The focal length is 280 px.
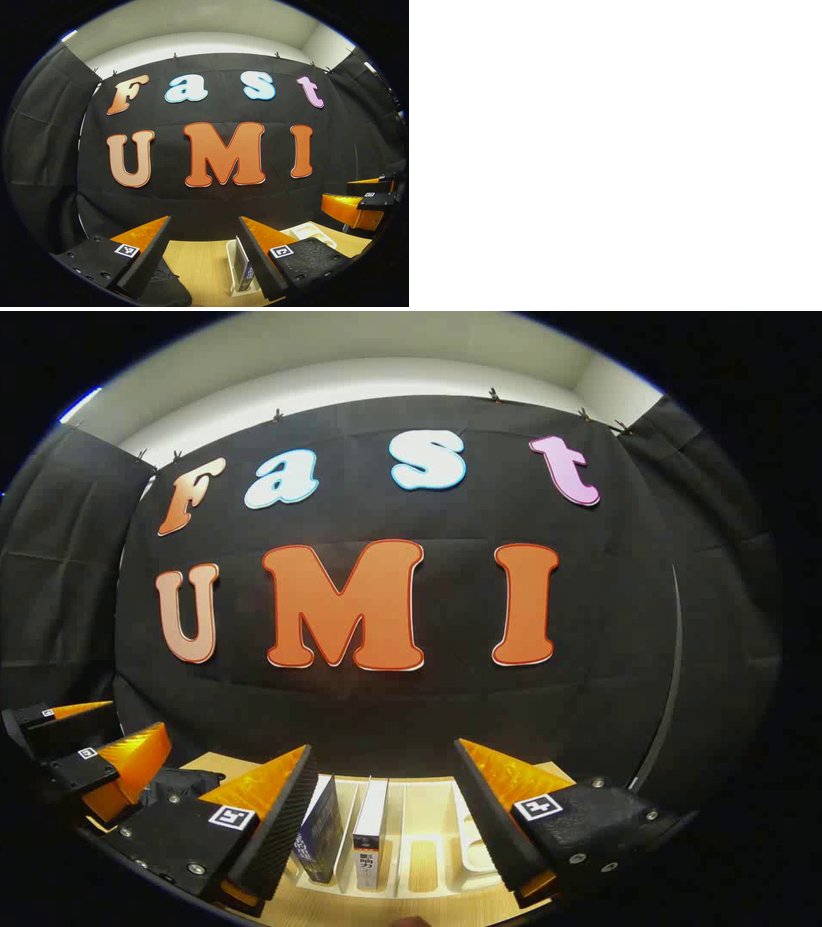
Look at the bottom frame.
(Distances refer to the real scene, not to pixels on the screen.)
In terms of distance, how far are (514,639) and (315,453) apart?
28.29 inches

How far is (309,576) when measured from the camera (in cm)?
55.6

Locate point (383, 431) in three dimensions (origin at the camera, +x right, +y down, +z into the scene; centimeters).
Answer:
(-4.9, -57.2, 57.6)

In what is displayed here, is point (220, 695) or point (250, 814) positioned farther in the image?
point (220, 695)

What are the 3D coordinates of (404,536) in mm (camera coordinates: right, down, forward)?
(-10, -202, 575)

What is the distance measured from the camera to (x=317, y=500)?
1.860 ft

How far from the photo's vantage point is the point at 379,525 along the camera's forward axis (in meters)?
0.572

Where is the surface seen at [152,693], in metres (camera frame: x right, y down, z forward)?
(-0.846, 0.283, 0.581)

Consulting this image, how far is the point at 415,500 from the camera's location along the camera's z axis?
577 millimetres

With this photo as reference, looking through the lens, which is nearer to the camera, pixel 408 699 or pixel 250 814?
pixel 250 814

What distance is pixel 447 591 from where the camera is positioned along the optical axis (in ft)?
1.893

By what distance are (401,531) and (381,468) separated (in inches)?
8.03

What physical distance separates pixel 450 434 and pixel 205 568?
76.2cm

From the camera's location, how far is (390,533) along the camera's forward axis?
57.2 cm

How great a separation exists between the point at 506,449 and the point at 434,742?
900mm

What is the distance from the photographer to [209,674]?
22.79 inches

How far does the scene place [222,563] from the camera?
553 millimetres

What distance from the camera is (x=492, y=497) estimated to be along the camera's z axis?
590mm

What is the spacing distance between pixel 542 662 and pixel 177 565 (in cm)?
100.7

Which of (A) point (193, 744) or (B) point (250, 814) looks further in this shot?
(A) point (193, 744)

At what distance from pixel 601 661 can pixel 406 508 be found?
668 mm
